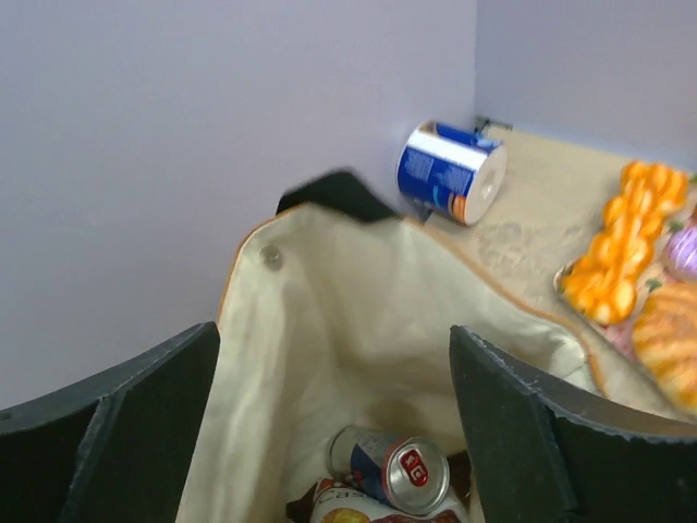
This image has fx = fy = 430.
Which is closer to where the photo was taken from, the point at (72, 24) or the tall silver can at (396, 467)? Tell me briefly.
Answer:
The point at (72, 24) is closer.
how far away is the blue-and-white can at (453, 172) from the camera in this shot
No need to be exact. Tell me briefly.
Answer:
That's 19 inches.
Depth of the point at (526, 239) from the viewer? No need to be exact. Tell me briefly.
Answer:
Roughly 21 inches from the viewpoint.
